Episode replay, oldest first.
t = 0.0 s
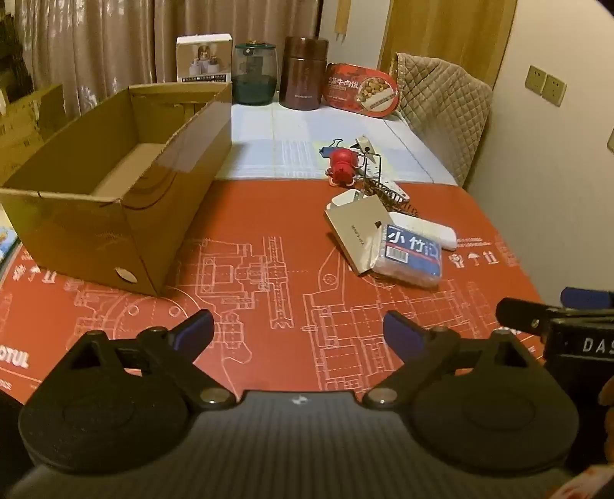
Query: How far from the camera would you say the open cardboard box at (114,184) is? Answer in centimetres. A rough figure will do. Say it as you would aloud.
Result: Forty centimetres
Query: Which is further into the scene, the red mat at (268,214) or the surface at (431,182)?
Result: The surface at (431,182)
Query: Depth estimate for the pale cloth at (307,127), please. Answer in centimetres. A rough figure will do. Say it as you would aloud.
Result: Sixty centimetres
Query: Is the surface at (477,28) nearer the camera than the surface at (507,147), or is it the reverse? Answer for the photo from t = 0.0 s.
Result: The surface at (477,28)
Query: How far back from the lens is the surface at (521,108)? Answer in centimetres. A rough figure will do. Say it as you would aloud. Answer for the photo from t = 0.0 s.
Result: Sixty-eight centimetres
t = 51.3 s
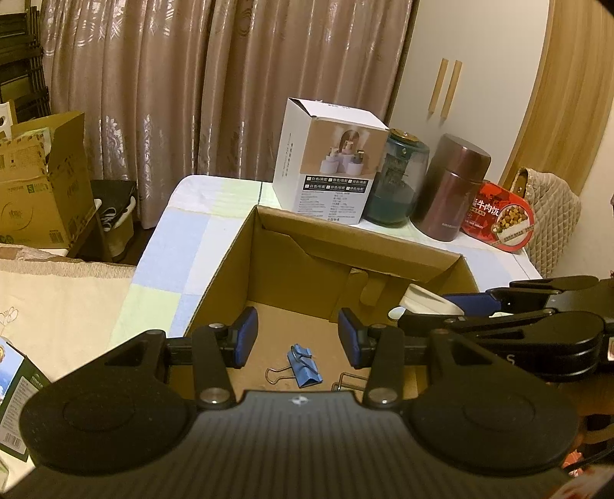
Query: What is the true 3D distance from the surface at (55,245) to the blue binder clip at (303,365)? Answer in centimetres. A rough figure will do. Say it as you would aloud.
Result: Ninety-two centimetres
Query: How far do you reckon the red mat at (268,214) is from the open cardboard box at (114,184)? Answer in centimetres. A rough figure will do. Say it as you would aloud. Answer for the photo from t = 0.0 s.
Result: Twenty-seven centimetres
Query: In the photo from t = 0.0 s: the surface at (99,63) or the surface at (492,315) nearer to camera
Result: The surface at (492,315)
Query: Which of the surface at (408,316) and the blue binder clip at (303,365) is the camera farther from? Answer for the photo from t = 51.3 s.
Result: The blue binder clip at (303,365)
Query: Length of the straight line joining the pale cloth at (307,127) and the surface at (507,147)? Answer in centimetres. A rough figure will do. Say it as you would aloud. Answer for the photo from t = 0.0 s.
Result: Seventy-six centimetres
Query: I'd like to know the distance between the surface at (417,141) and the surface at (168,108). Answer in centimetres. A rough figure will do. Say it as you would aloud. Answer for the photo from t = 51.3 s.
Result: One hundred seventeen centimetres
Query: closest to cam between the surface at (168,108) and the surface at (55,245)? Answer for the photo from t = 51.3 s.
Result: The surface at (55,245)
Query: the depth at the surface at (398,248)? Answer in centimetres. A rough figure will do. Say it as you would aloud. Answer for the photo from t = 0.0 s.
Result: Thirty centimetres
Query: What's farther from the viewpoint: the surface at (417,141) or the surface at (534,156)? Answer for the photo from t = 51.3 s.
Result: The surface at (534,156)
